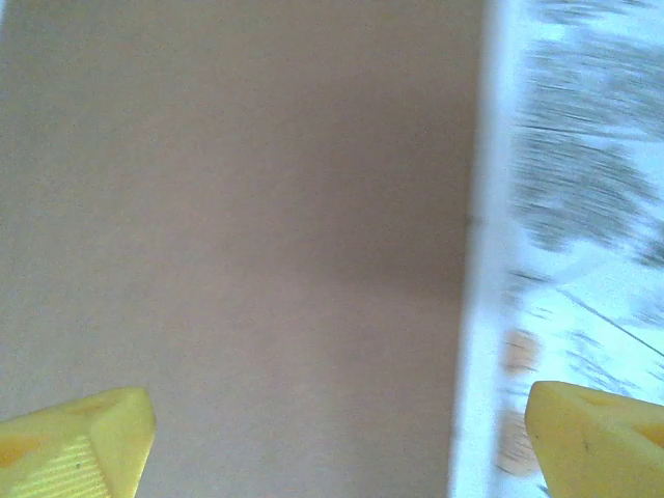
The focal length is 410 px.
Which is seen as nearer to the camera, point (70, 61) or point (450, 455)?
point (450, 455)

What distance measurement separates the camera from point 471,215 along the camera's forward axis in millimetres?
192

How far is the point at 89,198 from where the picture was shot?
0.793 feet

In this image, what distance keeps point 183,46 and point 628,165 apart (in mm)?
247

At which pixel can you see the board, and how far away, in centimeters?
[240, 208], 21.9 centimeters

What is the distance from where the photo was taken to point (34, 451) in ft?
0.21

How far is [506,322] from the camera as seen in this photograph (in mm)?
183

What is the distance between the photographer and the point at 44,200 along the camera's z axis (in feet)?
0.82

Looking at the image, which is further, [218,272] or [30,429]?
[218,272]

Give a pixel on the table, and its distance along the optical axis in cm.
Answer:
(581, 157), 18.5 cm

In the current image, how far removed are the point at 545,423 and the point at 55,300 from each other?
26.0 centimetres

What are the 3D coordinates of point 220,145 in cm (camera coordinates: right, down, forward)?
(-6.4, -5.8, 22.7)

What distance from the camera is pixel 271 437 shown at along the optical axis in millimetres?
199

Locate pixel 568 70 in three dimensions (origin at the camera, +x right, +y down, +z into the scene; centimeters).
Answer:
(11.1, -8.5, 19.1)

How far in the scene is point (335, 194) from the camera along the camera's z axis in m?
0.21

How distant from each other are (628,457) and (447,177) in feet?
0.49

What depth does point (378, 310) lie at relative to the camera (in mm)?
196

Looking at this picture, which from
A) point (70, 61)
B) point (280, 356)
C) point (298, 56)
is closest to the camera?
point (280, 356)

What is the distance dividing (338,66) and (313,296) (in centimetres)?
12.3
